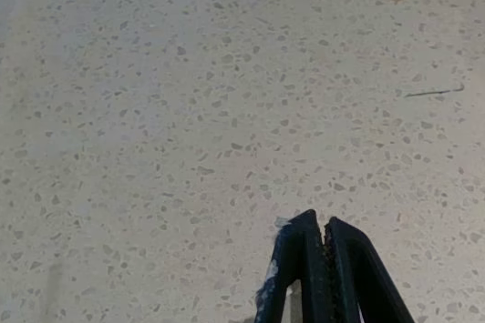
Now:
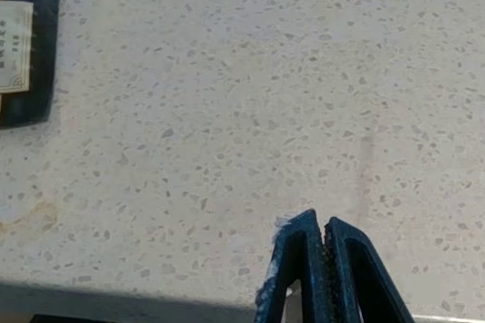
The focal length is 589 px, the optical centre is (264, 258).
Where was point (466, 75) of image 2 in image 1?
[162, 179]
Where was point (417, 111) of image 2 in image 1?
[108, 228]
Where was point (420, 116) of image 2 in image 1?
[112, 233]
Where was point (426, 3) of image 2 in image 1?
[127, 100]
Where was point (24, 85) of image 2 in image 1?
out of view
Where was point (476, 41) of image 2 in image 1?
[175, 138]
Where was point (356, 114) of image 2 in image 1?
[44, 240]
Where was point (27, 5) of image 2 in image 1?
out of view
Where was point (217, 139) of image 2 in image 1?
out of view
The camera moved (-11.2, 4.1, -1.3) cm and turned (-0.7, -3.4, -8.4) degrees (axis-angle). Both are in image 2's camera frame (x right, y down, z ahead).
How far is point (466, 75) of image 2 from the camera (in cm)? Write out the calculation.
Same point in image 1: (162, 179)
Lens distortion: small
With the camera's turn undone = (162, 179) rotated by (0.7, 3.4, 8.4) degrees = (210, 161)
Parallax in x = 210 − 466 = -256 px
Pixels from centre = 210 − 264 = -54 px
Depth = (focal length × move right − pixels from centre × move ahead) / parallax = (589 × (-11.2) − (-54) × (-1.3)) / (-256) = (-6596.8 − 70.2) / (-256) = -6667 / (-256) = 26.0 cm
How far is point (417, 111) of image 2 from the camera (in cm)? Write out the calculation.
Same point in image 1: (108, 228)
Lens distortion: small
With the camera's turn undone = (108, 228) rotated by (0.7, 3.4, 8.4) degrees = (151, 202)
Parallax in x = 151 − 417 = -266 px
Pixels from centre = 151 − 264 = -113 px
Depth = (focal length × move right − pixels from centre × move ahead) / parallax = (589 × (-11.2) − (-113) × (-1.3)) / (-266) = (-6596.8 − 146.9) / (-266) = -6743.7 / (-266) = 25.4 cm
